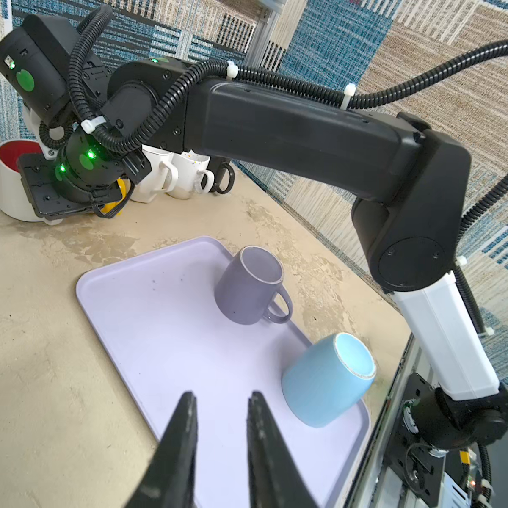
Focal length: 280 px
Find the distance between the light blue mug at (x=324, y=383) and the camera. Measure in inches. ~13.4 in
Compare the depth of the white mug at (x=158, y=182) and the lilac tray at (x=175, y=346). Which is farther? the white mug
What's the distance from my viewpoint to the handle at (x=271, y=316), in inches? ~18.2 in
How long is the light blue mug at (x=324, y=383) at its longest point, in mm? ~123 mm
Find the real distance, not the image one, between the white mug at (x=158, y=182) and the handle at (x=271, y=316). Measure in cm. ~30.1 cm
